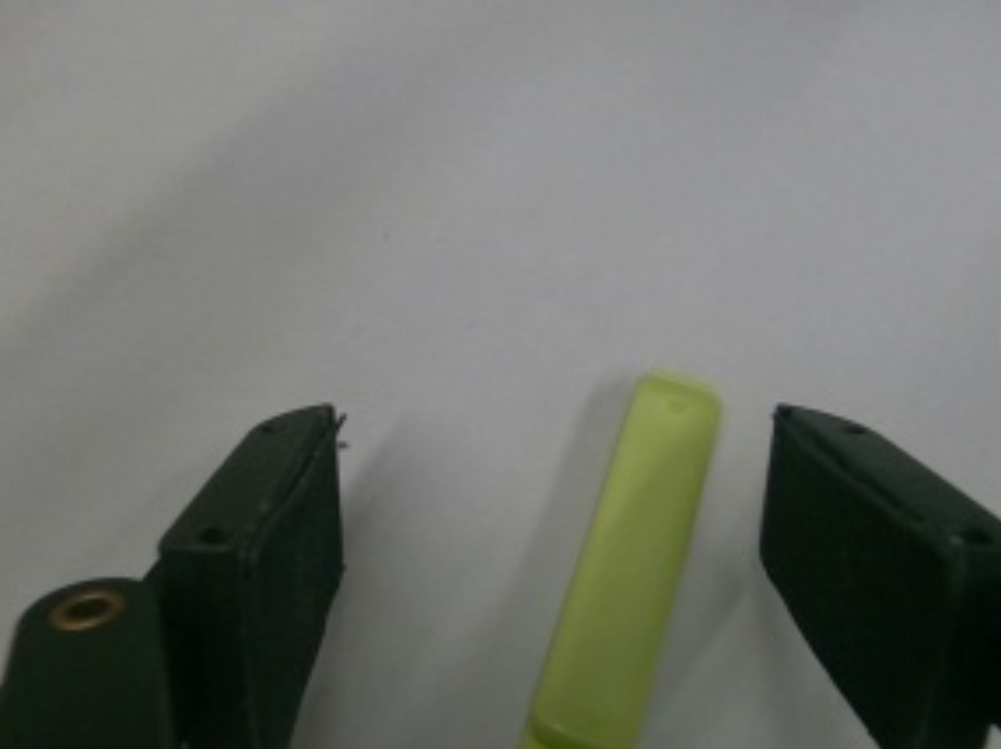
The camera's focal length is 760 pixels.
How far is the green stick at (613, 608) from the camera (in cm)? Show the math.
Actual span: about 1.4 cm
Endpoints: (563, 596), (665, 622)
Apparent span = sqrt((665 - 563)^2 + (622 - 596)^2) = 105 px
Depth = focal length * actual span / apparent span = 760 * 1.4 / 105 = 10.1 cm
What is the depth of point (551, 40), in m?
0.16
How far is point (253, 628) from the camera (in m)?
0.07
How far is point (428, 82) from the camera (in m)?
0.15
